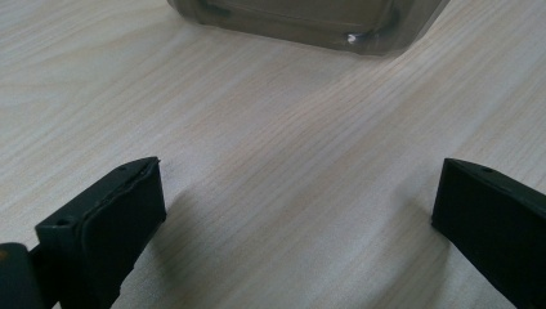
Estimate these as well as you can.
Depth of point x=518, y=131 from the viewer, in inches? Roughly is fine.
About 4 in
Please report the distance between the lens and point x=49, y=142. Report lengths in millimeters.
About 111 mm
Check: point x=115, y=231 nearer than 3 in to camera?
Yes
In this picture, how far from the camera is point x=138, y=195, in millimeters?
About 73 mm
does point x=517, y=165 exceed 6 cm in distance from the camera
Yes
